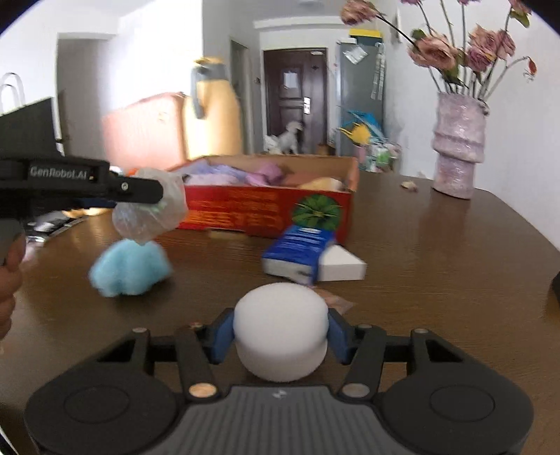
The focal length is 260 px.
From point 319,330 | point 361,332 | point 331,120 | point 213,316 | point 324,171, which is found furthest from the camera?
point 331,120

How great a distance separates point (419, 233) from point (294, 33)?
4.751 meters

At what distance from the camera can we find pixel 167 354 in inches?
3.21

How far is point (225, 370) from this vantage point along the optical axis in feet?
0.532

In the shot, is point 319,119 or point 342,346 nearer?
point 342,346

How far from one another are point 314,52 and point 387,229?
15.085 ft

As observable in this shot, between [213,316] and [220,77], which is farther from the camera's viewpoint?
[220,77]

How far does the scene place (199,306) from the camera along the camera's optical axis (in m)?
0.224

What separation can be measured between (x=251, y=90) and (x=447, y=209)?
163.32 inches

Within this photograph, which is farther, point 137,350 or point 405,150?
point 405,150

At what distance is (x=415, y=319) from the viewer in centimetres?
19.8

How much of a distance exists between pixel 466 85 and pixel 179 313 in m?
0.629

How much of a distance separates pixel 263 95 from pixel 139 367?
16.002 ft

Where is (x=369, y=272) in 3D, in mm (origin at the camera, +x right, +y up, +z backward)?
(91, -20, -260)

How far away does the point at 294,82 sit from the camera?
3.810 metres

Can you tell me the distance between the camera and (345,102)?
2.512 metres

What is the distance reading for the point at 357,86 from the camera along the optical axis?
93.32 inches

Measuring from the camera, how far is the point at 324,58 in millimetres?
3469

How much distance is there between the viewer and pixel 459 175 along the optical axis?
1.497 feet

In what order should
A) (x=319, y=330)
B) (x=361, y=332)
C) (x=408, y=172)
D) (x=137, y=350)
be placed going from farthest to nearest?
(x=408, y=172)
(x=319, y=330)
(x=361, y=332)
(x=137, y=350)

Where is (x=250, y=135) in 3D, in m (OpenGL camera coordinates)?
(-0.503, 1.886, -3.876)

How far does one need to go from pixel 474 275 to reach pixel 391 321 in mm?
142

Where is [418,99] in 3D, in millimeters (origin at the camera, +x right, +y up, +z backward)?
(857, 960, -1257)
